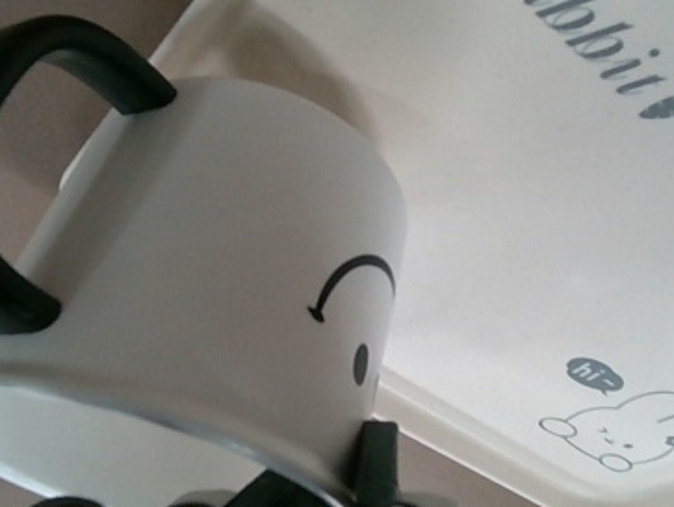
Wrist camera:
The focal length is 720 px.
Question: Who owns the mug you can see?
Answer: I can't tell from the photo.

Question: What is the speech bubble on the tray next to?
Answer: It is just above the outlined cartoon animal printed on the tray.

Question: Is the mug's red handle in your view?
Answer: The mug's handle is in view, but it is black or very dark, not red.

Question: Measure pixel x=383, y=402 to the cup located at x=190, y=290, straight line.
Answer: roughly 7.6 inches

